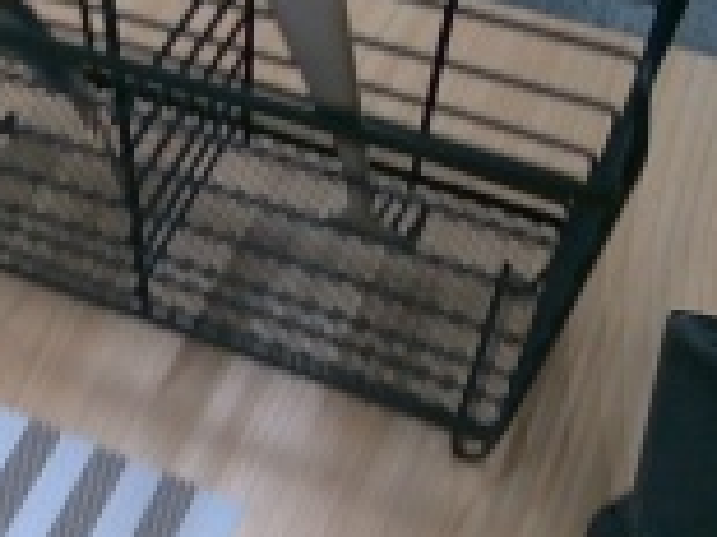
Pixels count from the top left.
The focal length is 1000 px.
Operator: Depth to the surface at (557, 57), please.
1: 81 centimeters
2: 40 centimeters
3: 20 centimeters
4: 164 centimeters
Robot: 2
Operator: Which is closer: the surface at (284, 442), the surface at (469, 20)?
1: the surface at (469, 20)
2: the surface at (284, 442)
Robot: 2
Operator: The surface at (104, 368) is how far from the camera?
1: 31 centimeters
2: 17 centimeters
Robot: 1
